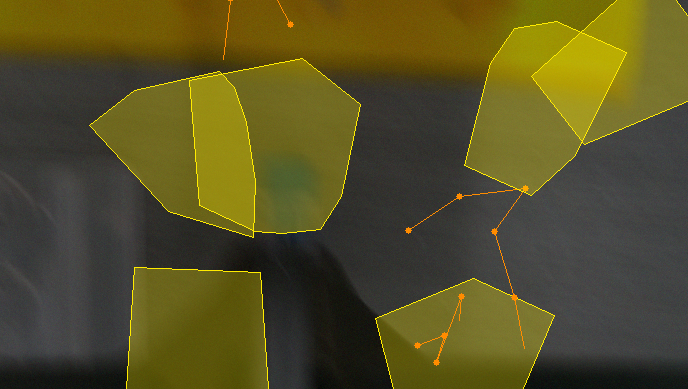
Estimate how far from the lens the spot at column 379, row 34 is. 0.134 m.
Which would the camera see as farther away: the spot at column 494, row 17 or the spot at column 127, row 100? The spot at column 127, row 100.
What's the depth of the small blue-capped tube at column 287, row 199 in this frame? 0.139 m.
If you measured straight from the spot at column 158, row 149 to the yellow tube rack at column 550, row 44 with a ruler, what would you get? 0.096 m.
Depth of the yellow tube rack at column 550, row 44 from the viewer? 0.135 m.
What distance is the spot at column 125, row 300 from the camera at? 0.144 m.
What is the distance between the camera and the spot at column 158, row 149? 0.151 m.
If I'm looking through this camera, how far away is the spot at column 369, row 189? 0.152 m.
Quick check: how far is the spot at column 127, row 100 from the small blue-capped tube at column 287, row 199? 0.050 m.
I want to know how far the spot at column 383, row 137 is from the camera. 0.151 m.
